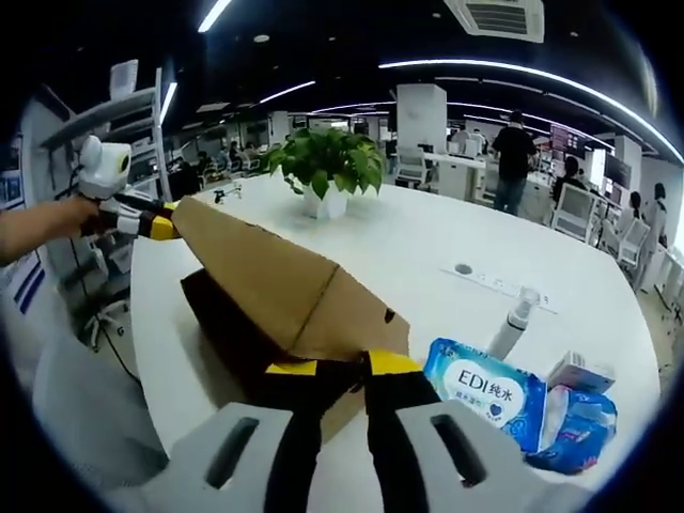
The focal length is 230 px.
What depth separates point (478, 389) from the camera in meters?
0.18

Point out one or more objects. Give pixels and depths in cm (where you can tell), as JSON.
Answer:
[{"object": "bench", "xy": [426, 255], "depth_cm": 49.7}, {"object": "box", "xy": [241, 337]}, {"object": "white pot", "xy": [329, 204], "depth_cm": 69.2}, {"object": "lid", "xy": [283, 283]}, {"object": "small white spray bottle", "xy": [514, 321], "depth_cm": 19.4}]

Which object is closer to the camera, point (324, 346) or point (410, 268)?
point (324, 346)

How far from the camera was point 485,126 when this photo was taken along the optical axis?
466.7 cm

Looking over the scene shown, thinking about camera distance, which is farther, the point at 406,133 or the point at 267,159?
the point at 406,133

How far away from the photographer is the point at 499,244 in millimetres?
534

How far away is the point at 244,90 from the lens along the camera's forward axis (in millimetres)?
4103

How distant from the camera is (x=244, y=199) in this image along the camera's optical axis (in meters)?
1.02

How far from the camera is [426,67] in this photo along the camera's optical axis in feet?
10.77

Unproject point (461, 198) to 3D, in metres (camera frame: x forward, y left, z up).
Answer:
(2.706, -1.609, 0.742)

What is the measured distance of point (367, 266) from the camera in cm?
46.9

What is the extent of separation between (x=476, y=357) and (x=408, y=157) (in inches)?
130.02

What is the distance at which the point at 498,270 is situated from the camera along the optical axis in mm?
424

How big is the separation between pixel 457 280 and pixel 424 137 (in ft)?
17.88

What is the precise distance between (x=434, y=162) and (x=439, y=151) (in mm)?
2196

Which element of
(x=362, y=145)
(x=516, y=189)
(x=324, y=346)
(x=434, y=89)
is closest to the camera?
(x=324, y=346)

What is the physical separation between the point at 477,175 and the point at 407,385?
3317 millimetres

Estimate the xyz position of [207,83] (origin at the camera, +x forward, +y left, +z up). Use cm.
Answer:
(313.9, 290.1, 362.8)
